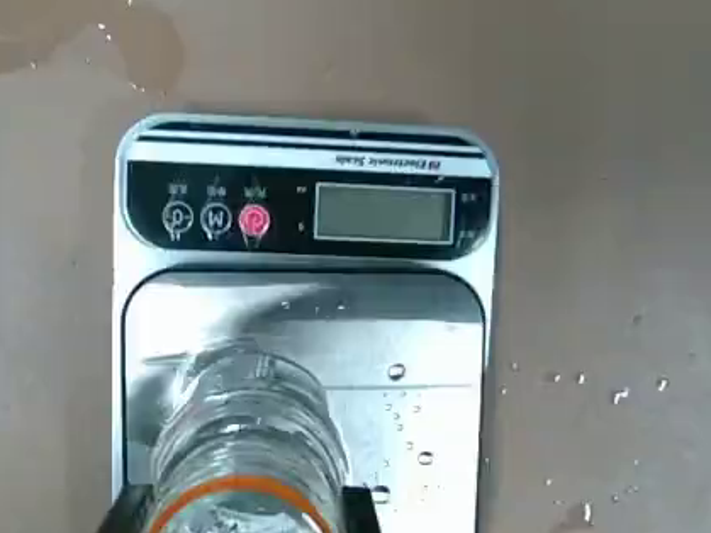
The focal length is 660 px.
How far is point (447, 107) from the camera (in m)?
0.270
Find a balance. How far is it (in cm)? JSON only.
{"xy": [333, 243], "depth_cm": 25.6}
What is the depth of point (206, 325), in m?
0.257
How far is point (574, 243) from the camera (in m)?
0.279
